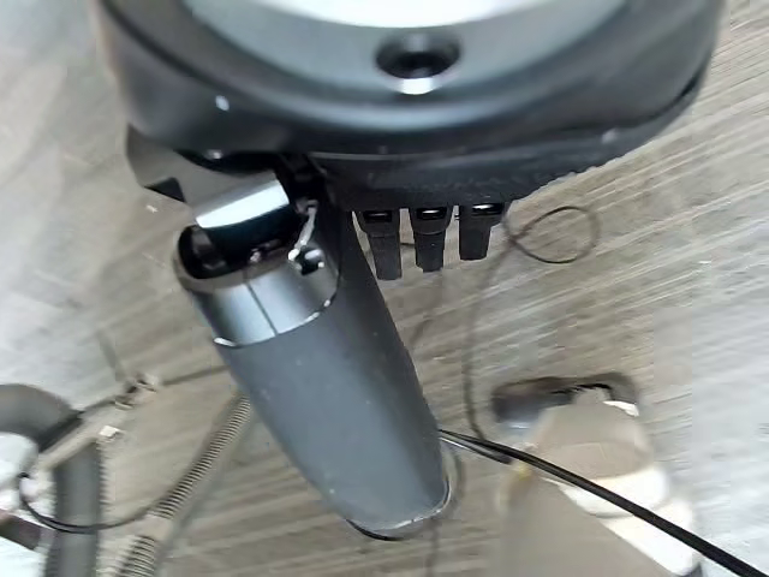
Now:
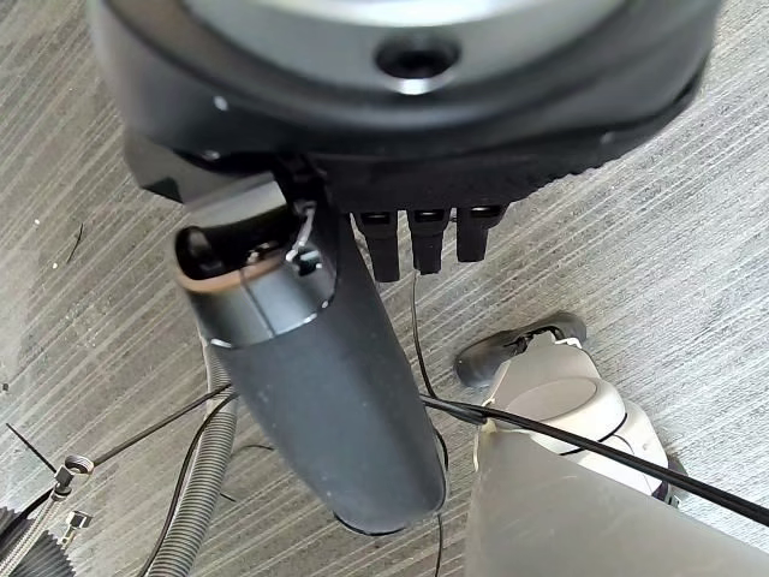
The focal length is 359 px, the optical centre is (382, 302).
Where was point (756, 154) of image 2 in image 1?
out of view
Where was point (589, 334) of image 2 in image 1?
[644, 403]
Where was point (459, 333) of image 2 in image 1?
[505, 367]
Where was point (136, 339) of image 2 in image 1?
hidden
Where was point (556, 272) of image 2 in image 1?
[623, 332]
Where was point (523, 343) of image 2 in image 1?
[571, 394]
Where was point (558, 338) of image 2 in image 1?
[609, 398]
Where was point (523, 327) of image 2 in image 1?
[573, 378]
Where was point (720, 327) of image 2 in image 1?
out of view
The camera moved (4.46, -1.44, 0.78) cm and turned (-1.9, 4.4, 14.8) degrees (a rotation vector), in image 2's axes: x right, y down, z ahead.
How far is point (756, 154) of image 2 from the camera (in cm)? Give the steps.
Same point in image 1: out of view, so can't triangulate
Depth ~ 46.5 cm
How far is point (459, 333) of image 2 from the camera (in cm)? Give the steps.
Same point in image 1: (505, 367)
Lens distortion: small
Without the rotation = (505, 367) rotated by (1.9, -4.4, -14.8) degrees = (485, 324)
Disparity in x = 485 - 459 = 26 px
Pixels from centre = 485 - 382 = 103 px
Depth = (focal length * move right - pixels from centre * move ahead) / disparity = (359 * 4.46 - 103 * 0.78) / 26 = (1601.14 - 80.34) / 26 = 1520.8 / 26 = 58.5 cm
